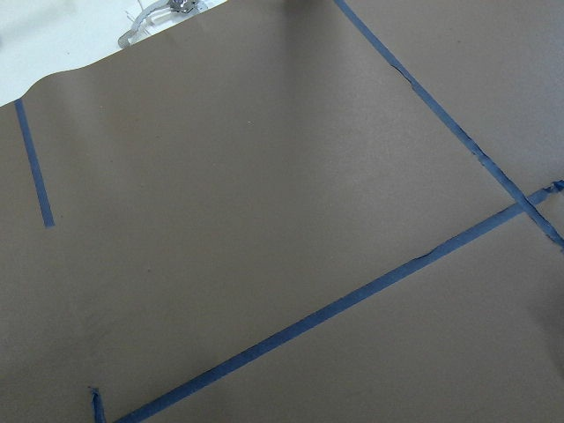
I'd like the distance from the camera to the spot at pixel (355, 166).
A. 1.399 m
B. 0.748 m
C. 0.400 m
C
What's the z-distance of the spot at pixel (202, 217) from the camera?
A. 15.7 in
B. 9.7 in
A
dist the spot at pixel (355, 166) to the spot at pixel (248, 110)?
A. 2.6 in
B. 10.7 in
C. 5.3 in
C
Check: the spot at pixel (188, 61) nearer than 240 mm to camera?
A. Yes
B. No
B
